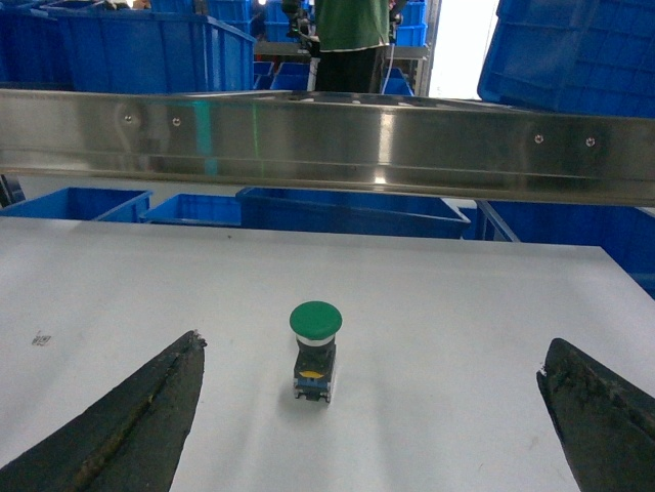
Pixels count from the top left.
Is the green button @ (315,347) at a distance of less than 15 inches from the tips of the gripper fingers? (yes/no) Yes.
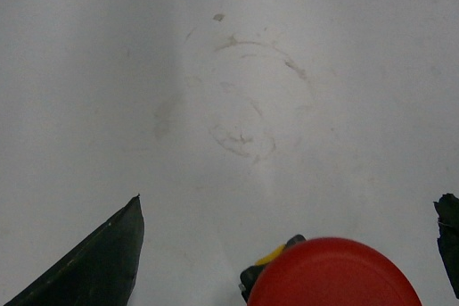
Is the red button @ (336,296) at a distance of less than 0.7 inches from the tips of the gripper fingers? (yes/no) No.
